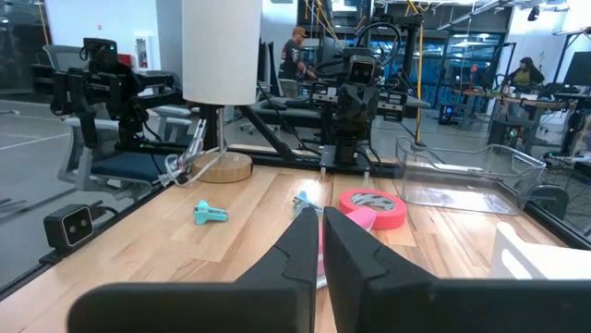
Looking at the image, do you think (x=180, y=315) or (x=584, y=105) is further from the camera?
(x=584, y=105)

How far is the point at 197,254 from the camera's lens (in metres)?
0.41

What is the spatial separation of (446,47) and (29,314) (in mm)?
6143

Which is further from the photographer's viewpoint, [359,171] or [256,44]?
[359,171]

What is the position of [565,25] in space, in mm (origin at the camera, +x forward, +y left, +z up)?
(4431, -4064, 2130)

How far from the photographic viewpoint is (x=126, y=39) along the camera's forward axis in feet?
16.14

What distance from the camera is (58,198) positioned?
2.40 meters

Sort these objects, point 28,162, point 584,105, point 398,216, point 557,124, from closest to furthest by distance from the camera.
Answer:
point 398,216
point 28,162
point 584,105
point 557,124

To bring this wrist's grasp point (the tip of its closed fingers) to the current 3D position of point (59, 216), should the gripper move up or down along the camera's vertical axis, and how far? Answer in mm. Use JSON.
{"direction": "down", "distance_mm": 43}

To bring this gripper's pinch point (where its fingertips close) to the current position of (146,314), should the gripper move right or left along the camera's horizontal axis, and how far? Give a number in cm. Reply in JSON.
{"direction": "left", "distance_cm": 2.8}

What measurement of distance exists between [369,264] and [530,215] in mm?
689

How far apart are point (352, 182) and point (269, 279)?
0.66 metres

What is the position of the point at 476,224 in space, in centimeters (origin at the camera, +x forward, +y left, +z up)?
(53.6, -33.2, -10.0)

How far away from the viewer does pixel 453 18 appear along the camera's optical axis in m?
5.09

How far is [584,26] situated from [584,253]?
5.84 metres

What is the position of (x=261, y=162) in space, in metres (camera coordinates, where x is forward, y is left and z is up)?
(0.789, 0.081, 0.017)

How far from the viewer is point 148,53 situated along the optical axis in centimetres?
498.6

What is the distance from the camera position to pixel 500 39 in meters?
4.94

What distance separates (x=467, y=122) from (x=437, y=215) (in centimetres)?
575.2

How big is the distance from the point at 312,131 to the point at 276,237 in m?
0.89

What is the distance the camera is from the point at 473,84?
5.19 metres

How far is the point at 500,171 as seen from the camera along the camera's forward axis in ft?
1.98

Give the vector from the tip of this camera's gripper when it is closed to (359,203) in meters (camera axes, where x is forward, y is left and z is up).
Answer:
(0.437, -0.111, -0.044)

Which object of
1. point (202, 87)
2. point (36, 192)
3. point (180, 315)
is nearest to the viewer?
point (180, 315)

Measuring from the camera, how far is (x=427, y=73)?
17.998 ft

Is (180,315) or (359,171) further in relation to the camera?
(359,171)

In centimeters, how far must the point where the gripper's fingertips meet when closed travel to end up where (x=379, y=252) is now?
4.0
